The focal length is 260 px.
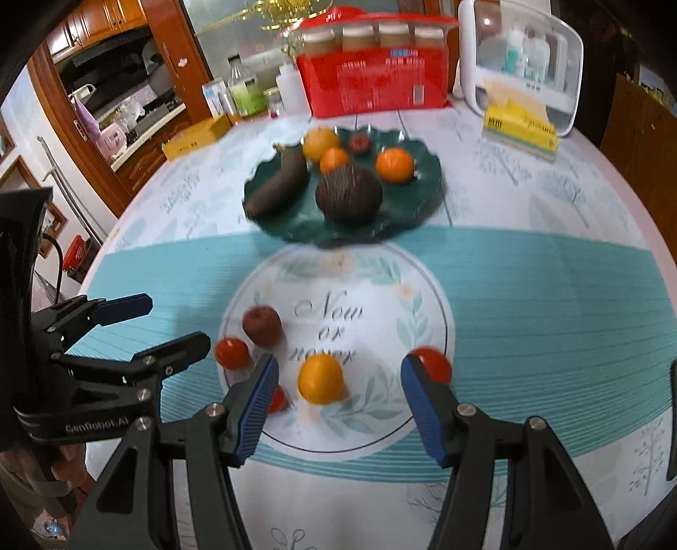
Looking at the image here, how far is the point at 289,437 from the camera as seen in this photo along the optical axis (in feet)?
0.547

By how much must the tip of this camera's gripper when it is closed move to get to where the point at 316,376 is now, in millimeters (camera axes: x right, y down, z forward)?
(-16, 19, 32)

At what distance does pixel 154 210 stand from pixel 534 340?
605mm

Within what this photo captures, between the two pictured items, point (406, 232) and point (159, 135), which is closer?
point (406, 232)

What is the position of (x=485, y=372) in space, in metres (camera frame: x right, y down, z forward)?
(0.110, 0.061, 0.166)

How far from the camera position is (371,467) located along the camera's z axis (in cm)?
14.7

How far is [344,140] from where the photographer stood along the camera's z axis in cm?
33.7

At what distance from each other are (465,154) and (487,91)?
161 millimetres

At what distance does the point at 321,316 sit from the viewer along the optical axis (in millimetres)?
215

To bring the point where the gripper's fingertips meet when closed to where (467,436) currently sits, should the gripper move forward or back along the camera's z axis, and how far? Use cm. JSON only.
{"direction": "back", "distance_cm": 6.7}

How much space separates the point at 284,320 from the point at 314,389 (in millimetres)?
78

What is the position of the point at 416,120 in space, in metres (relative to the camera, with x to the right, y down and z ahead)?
(0.143, -0.314, 0.387)

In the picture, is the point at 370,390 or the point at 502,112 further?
the point at 502,112

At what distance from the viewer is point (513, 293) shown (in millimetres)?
192

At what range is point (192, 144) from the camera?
1.651 ft

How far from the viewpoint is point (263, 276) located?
9.80 inches

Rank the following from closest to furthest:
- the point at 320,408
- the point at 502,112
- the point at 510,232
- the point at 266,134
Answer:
the point at 320,408
the point at 510,232
the point at 502,112
the point at 266,134

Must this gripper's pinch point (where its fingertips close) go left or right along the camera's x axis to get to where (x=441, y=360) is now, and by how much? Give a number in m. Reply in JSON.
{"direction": "right", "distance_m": 0.065}

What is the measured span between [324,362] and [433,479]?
0.116 m

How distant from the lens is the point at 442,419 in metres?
0.071

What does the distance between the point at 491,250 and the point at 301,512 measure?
0.915 feet

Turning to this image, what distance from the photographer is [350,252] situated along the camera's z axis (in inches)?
9.65

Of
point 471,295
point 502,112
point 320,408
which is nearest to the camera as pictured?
point 320,408

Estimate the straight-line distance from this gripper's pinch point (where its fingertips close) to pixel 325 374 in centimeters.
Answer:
3.9

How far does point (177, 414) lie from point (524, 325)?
31.8 centimetres

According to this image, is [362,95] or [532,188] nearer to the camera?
[532,188]

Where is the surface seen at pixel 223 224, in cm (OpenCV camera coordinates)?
(-15.3, -8.8, 30.8)
